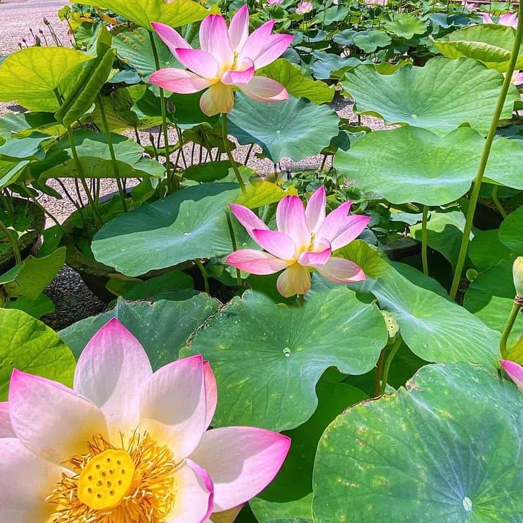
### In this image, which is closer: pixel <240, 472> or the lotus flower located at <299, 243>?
Pixel <240, 472> is in front.

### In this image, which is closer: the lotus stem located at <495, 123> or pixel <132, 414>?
Pixel <132, 414> is in front.

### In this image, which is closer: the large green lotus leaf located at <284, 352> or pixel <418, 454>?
Pixel <418, 454> is in front.

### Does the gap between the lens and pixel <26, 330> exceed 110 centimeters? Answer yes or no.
No

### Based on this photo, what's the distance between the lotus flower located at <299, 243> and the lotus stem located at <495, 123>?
Around 36 centimeters, point to point.

